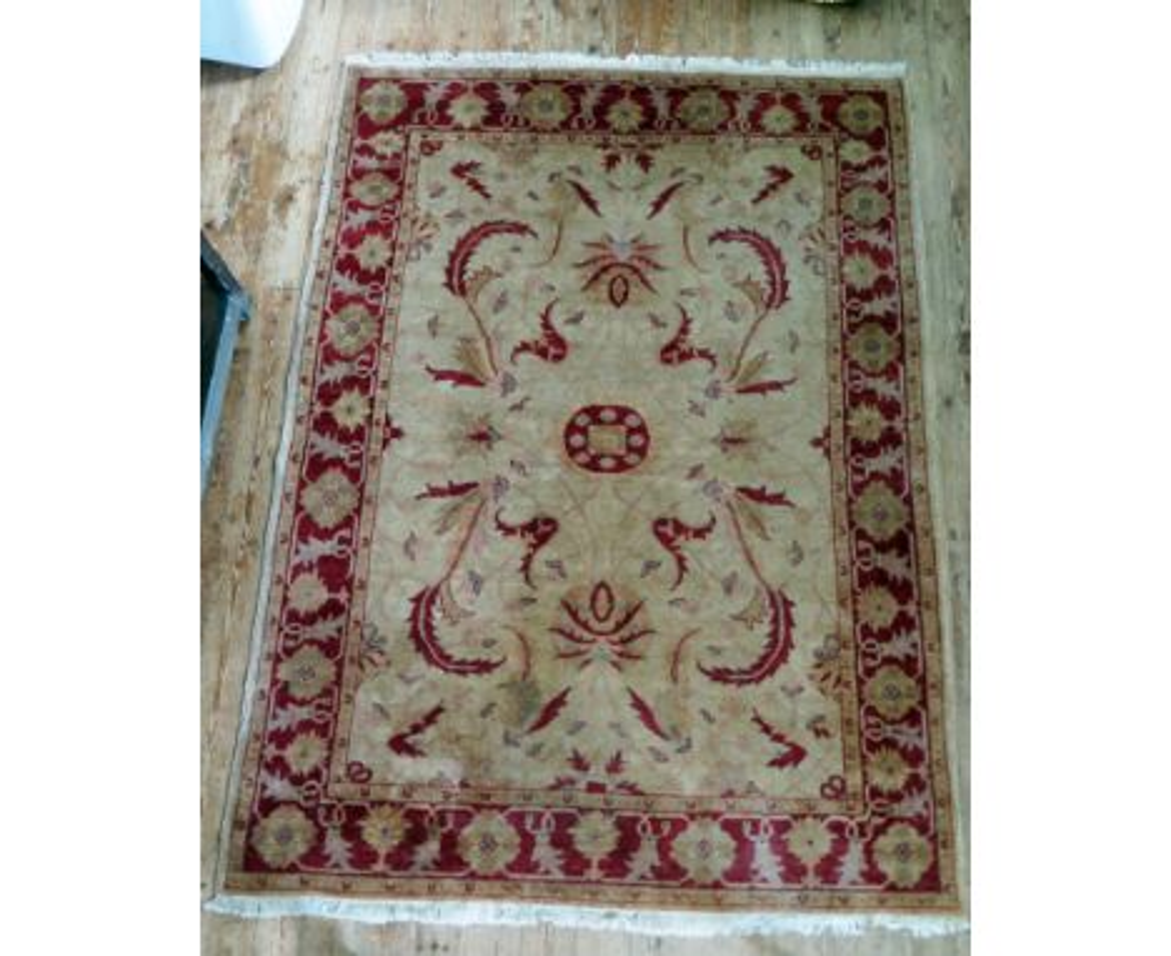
In this image, is the afghan zeigler rug at (609, 509) narrower than 3 m?
yes
Whats the length of the fringe tassel at (581, 919)
Report lengths in meters.
1.78 m
From where this photo was taken, how far away is the fringe tassel at (581, 919)? Report lengths in meters.
4.02 m
